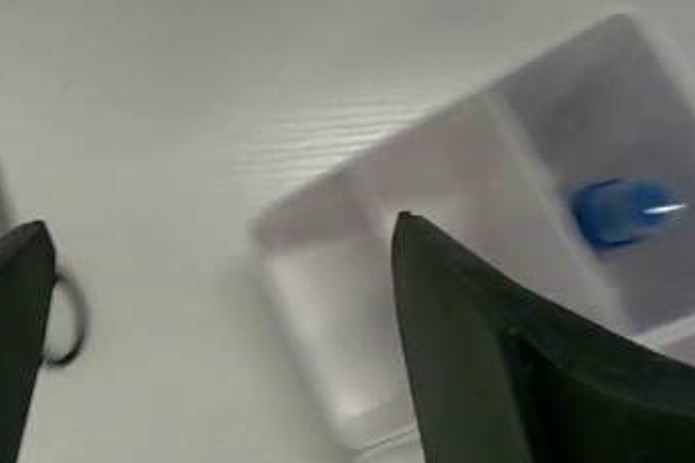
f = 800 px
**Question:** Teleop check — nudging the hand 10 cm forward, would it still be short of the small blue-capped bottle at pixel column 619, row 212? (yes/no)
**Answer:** no

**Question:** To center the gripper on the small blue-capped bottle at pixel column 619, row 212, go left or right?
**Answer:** right

